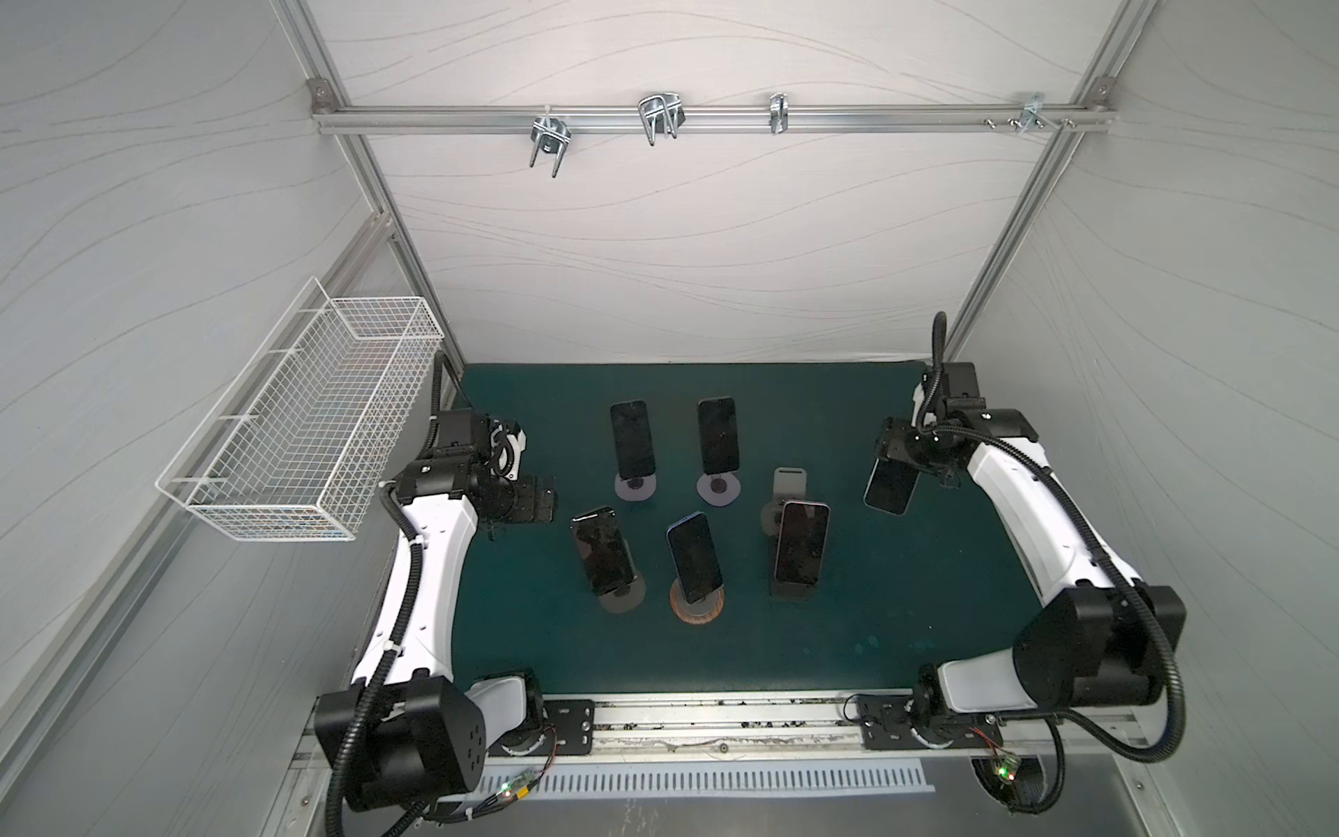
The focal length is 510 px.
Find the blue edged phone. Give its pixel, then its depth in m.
(691, 545), 0.791 m
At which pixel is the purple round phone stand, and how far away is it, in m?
(718, 489), 1.023 m
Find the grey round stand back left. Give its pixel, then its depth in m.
(641, 489), 1.025 m
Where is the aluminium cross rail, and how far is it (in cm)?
(1042, 117), 77.0 cm
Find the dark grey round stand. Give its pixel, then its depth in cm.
(627, 598), 87.9 cm
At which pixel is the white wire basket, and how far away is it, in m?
(307, 438), 0.704 m
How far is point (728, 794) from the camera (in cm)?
70.4
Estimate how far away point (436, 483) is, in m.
0.53
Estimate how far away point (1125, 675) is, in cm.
44.0
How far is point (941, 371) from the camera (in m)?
0.66
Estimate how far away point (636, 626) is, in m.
0.86
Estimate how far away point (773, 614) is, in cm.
87.0
